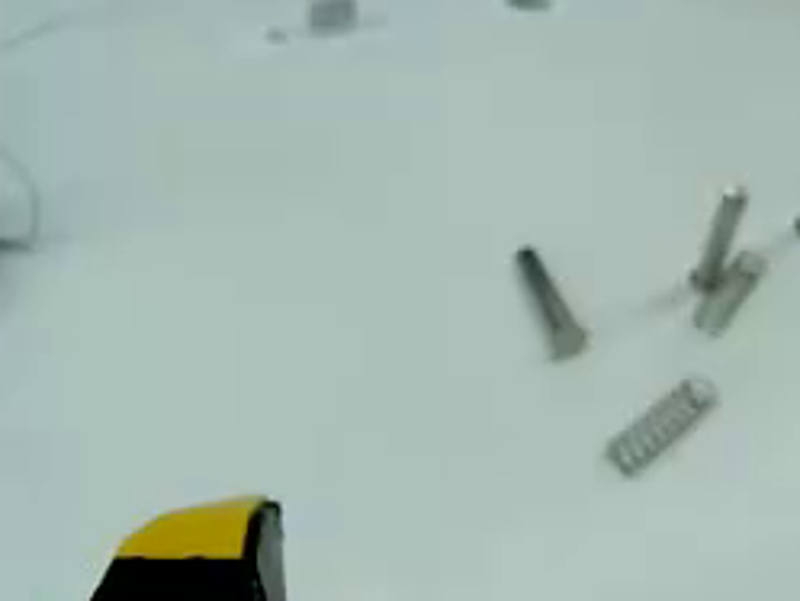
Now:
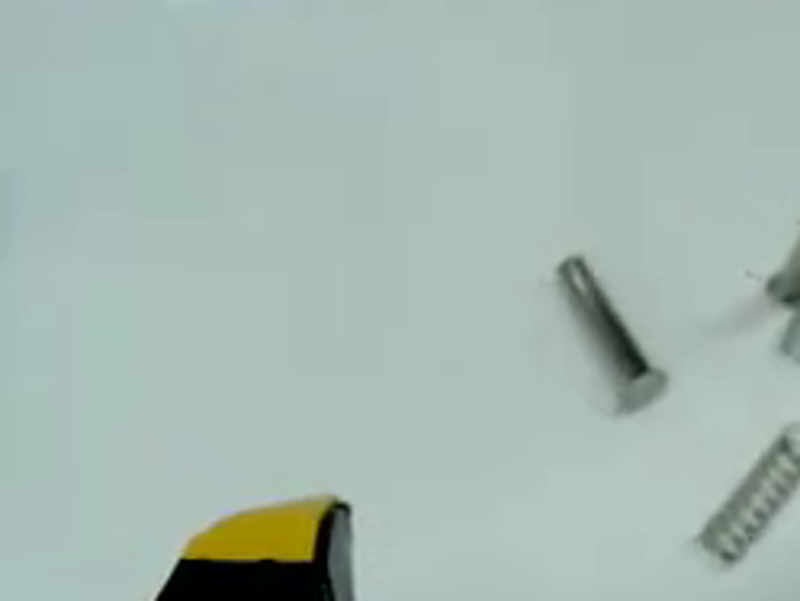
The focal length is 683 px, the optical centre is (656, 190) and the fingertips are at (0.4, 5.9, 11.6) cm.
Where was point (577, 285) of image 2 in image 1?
[528, 269]
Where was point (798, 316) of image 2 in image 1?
[711, 299]
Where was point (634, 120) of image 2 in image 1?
[594, 151]
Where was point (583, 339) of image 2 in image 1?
[527, 306]
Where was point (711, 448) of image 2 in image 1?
[623, 391]
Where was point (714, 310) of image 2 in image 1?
[643, 293]
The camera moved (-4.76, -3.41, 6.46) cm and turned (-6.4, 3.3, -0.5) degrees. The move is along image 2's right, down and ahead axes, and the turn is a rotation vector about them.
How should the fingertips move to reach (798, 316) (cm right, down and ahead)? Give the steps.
Same point in image 1: (711, 299)
Lens distortion: small
Without the rotation = (711, 299) rotated by (6.4, -3.3, 0.5) degrees = (670, 222)
Shift in x = 670 - 798 = -128 px
Pixels from centre = 670 - 656 = 14 px
Depth = (focal length * move right - pixels from centre * move ahead) / shift = (683 * (-4.76) - 14 * 6.46) / (-128) = (-3251.08 - 90.44) / (-128) = -3341.52 / (-128) = 26.1 cm
Right of the camera ≈ 5.6 cm
Down from the camera ≈ 5.0 cm
From the fingertips = (right, down, depth) - fingertips = (5.6, 5.0, 26.1) - (0.4, 5.9, 11.6) = (5.2, -0.9, 14.5) cm
If I closed now, would that point be between the fingertips? no
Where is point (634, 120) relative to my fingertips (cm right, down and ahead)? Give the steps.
Same point in image 1: (594, 151)
Lens distortion: small
Without the rotation = (594, 151) rotated by (6.4, -3.3, 0.5) degrees = (554, 72)
Shift in x = 554 - 634 = -80 px
Pixels from centre = 554 - 656 = -102 px
Depth = (focal length * move right - pixels from centre * move ahead) / shift = (683 * (-4.76) - (-102) * 6.46) / (-80) = (-3251.08 - (-658.92)) / (-80) = -2592.16 / (-80) = 32.4 cm
Right of the camera = (x - centre x) * depth / focal length = (634 - 656) * 32.4 / 683 = -1.0 cm
Down from the camera = (y - centre y) * depth / focal length = (120 - 190) * 32.4 / 683 = -3.3 cm
From the fingertips = (right, down, depth) - fingertips = (-1.0, -3.3, 32.4) - (0.4, 5.9, 11.6) = (-1.4, -9.2, 20.8) cm
If I closed now, would that point be between the fingertips? no
